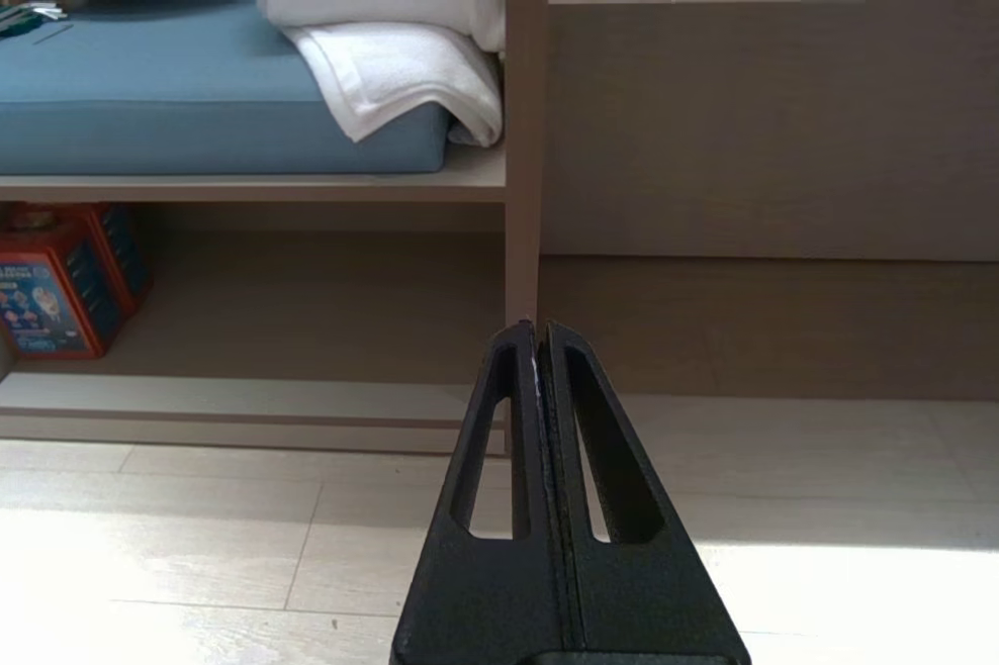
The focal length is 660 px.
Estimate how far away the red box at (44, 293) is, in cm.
95.4
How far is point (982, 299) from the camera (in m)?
1.168
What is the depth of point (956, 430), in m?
0.965
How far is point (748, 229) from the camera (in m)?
1.250
